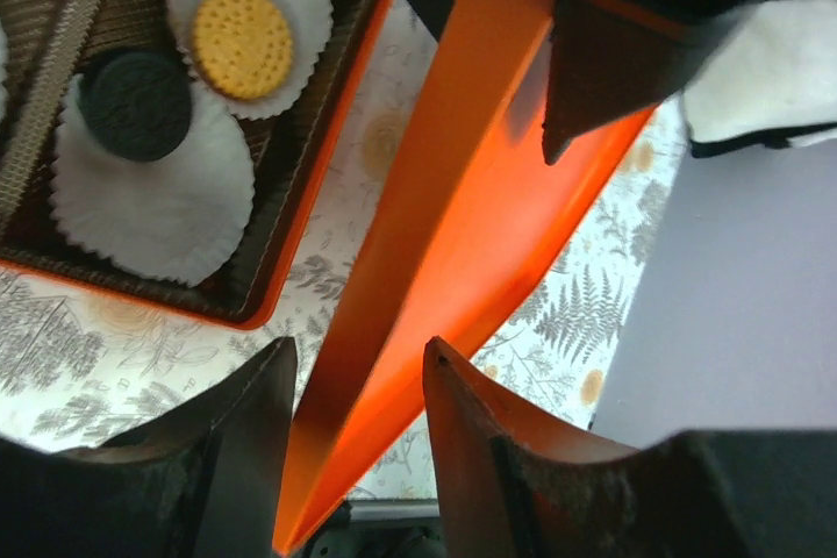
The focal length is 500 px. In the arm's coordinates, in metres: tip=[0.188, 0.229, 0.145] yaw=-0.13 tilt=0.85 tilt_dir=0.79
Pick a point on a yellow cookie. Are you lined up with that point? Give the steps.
Yellow cookie: at (241, 47)
Spot straight below the gripper: (218, 274)
Offset right in the image ≈ 0.017 m
Offset up in the image ≈ 0.106 m
Image right, in the arm's axes = (cos(yaw), sin(yaw)) = (cos(-0.13), sin(-0.13)) = (0.992, -0.130)
Image up, in the arm's axes = (-sin(yaw), cos(yaw)) = (0.130, 0.992)
Move = offset right × image right + offset up × image up = 0.017 × (0.992, -0.130) + 0.106 × (0.130, 0.992) = (0.031, 0.103) m
Target = tip + move = (0.188, 0.229) + (0.031, 0.103) = (0.219, 0.332) m
Distance to move = √(0.031² + 0.103²) = 0.108 m
Lined up (within 0.02 m)? 0.108 ≥ 0.02, so no
